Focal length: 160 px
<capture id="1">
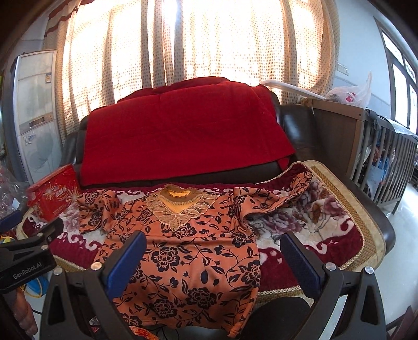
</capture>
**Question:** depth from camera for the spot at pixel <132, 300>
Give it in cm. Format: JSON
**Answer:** {"result_cm": 29.5}

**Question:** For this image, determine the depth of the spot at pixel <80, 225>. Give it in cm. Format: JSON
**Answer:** {"result_cm": 44.4}

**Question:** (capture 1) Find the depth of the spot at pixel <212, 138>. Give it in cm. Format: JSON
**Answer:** {"result_cm": 77.0}

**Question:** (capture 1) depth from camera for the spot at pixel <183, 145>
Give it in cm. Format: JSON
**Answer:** {"result_cm": 77.8}

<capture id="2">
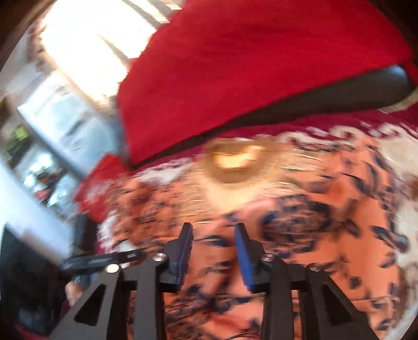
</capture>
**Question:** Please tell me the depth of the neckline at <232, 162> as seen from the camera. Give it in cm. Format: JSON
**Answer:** {"result_cm": 26.9}

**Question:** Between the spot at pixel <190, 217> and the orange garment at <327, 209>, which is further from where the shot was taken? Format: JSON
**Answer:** {"result": "spot at pixel <190, 217>"}

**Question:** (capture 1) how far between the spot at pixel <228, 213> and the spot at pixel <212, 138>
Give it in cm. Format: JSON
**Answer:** {"result_cm": 41.5}

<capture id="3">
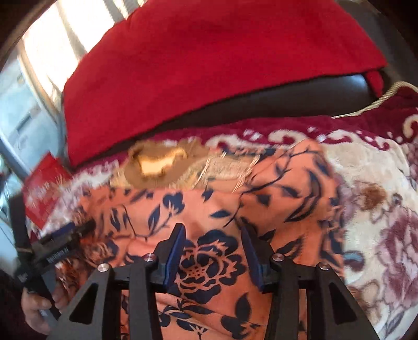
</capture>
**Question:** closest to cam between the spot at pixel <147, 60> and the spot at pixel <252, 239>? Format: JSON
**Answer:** {"result": "spot at pixel <252, 239>"}

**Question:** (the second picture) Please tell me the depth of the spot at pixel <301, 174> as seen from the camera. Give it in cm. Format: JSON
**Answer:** {"result_cm": 17.3}

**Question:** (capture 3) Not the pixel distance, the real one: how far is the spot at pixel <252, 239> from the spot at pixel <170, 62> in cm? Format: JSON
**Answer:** {"result_cm": 41.9}

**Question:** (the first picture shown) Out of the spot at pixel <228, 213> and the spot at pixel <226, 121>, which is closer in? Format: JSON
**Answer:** {"result": "spot at pixel <228, 213>"}

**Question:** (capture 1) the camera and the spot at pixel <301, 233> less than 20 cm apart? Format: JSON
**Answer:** {"result": false}

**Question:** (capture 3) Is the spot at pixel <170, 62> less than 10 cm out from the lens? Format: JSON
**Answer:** {"result": false}

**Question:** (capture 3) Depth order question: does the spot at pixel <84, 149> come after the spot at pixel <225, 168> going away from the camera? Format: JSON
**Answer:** {"result": true}

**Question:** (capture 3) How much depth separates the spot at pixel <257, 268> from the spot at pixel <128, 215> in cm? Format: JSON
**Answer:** {"result_cm": 9.3}

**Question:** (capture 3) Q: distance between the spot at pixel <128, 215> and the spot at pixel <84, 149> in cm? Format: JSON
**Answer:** {"result_cm": 59.8}

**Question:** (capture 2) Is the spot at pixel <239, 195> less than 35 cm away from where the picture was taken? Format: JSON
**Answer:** {"result": true}

